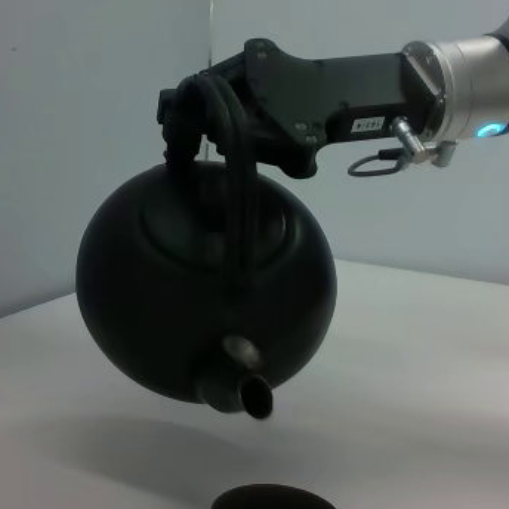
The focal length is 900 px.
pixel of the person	not found
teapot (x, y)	(201, 280)
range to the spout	37 centimeters
